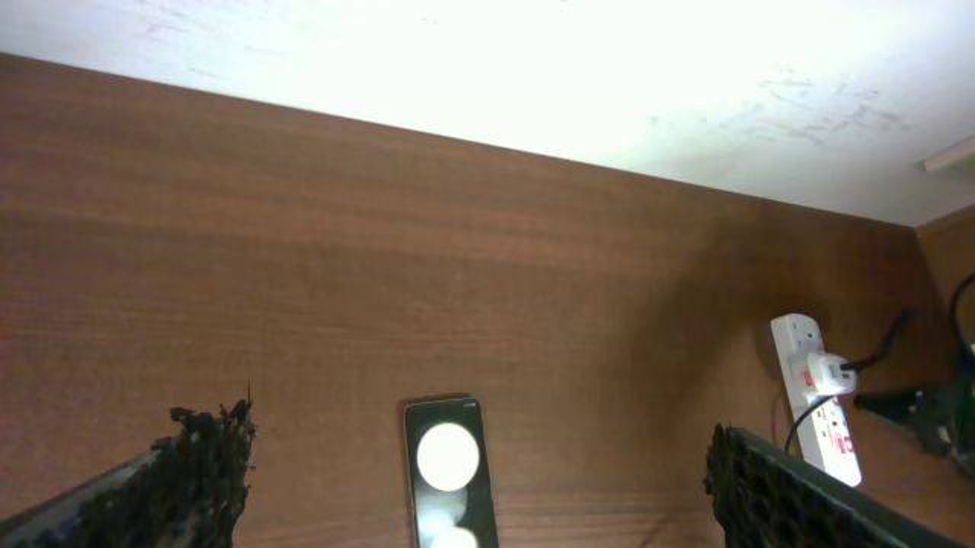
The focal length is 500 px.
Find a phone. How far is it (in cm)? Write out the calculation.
Pixel: (454, 524)
Edges: (411, 478), (488, 471)
Apparent span = √((488 − 411)² + (478 − 471)²) = 77 px
True span ≈ 7.0 cm
Distance from the camera = focal length × true span / apparent span = 500 × 7.0 / 77 = 45.5 cm
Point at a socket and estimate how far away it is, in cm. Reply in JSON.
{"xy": [824, 433], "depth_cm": 58.3}
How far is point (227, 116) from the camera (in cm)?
48.3
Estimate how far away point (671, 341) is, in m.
0.580
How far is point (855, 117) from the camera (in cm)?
57.5
